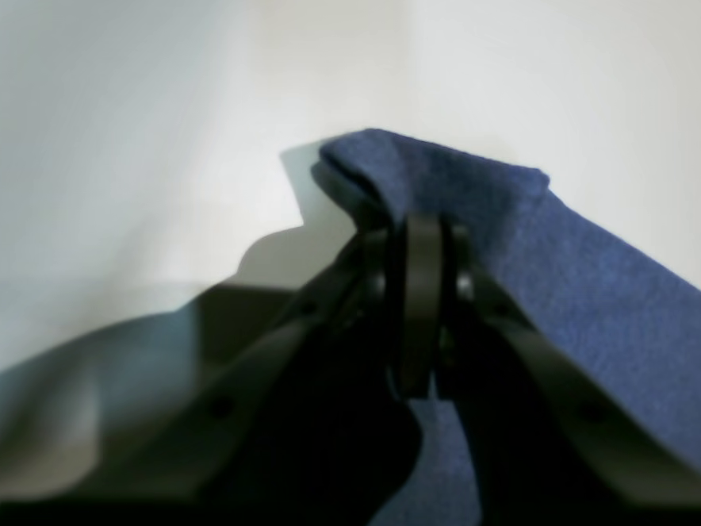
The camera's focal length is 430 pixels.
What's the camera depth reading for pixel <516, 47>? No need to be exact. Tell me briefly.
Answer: Pixel <516, 47> is at a depth of 0.16 m.
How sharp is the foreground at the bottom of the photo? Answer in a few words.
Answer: Blurry and out of focus
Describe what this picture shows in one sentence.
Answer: A dark gripper is at a piece of dark blue fabric, which lies against a pale surface with shadows falling across it.
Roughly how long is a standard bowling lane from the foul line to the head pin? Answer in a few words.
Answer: About 18 metres (60 feet)
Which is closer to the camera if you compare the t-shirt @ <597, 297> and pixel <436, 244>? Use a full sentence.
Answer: Between pixel <436, 244> and the t-shirt @ <597, 297>, the nearer to the camera turns out to be pixel <436, 244>.
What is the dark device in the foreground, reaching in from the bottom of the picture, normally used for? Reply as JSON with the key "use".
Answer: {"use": "gripping and picking up objects"}
